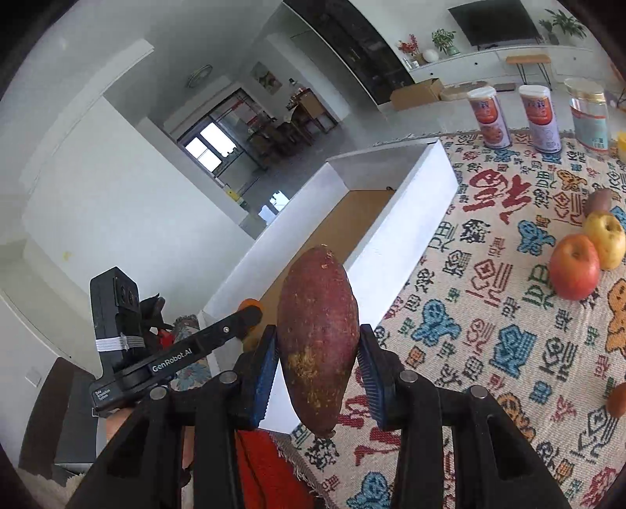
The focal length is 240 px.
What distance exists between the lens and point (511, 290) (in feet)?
0.679

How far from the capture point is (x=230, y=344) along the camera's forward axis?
41.8 cm

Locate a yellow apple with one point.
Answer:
[605, 238]

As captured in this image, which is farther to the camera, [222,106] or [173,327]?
[222,106]

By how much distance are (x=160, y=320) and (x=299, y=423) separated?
1088 millimetres

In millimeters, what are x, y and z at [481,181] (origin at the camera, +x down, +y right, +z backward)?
(-151, 284, -324)

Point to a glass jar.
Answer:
(589, 115)

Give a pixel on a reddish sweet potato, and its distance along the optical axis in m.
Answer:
(317, 333), 0.099 m

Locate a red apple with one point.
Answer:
(574, 266)

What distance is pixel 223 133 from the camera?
15.006 ft

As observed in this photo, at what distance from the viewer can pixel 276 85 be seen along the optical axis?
3741 mm

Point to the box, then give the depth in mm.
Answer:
(407, 212), 290 mm

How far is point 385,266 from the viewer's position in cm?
29.2

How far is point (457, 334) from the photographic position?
228mm

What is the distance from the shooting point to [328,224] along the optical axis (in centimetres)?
55.1

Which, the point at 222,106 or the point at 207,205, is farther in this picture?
the point at 222,106

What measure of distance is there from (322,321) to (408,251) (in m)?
0.246

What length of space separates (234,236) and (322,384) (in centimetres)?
211.7

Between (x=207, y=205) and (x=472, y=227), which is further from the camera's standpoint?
(x=207, y=205)

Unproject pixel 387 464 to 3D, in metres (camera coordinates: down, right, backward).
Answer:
(0.203, 0.074, -0.182)

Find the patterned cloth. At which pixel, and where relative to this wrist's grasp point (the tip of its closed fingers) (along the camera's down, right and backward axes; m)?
[489, 313], offset (0.012, 0.191, -0.085)

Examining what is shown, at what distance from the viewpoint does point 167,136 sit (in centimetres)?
249.6

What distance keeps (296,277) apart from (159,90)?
178.37 inches
